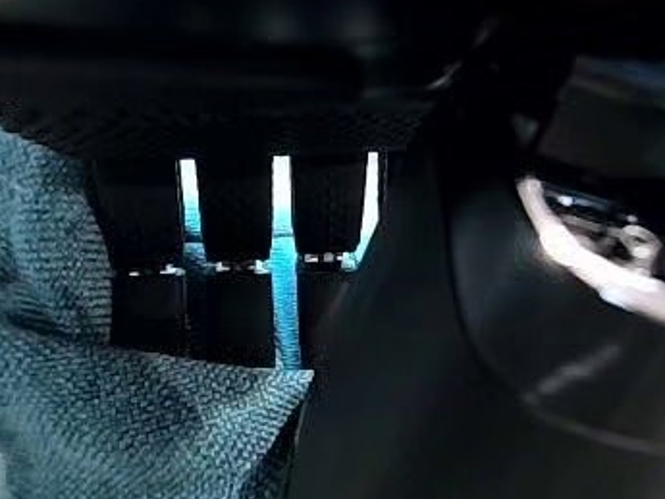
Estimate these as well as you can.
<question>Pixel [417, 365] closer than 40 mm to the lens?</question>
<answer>no</answer>
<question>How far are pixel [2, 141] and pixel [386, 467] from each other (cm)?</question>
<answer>About 8.7 cm apart.</answer>
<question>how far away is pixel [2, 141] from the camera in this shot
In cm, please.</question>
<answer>10.3 cm.</answer>
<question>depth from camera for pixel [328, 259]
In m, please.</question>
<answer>Its depth is about 0.134 m.</answer>
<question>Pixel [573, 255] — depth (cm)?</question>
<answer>The depth is 5.6 cm.</answer>
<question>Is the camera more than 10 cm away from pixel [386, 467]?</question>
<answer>no</answer>
